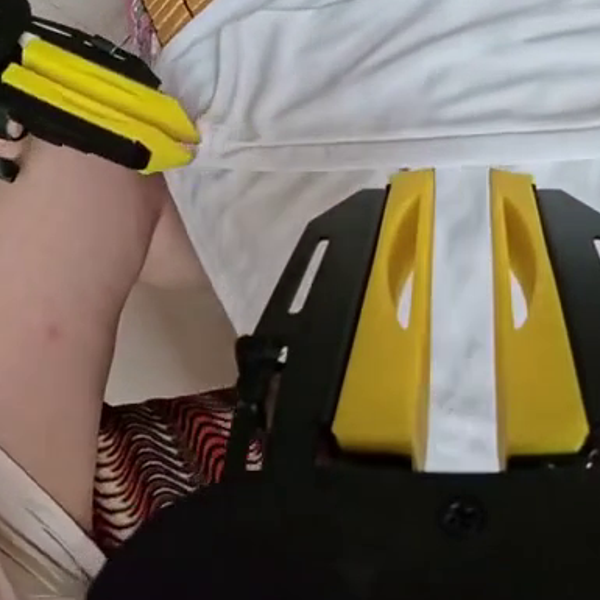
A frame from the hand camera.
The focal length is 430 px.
From the camera's point of view, is point (122, 278) or point (239, 317) farther away? Reply in plain English.
Point (122, 278) is deeper.
From this vantage point, how far off is point (384, 70)? Reply in plain English.
The depth is 0.249 m.
Check: point (381, 161) nearer than 0.4 m to camera? Write 1 for yes and 0 for no.
1
For this image, is the camera closer to point (482, 391) or not, when compared with point (346, 398)? Write 1 for yes and 0 for no.
0
Taking 0.34 m as the threshold, is point (521, 105) beyond it from the camera? Write 1 for yes and 0 for no.
0
how far is point (346, 398) from point (122, 278) in real life
Reply in plain English.
approx 0.398 m
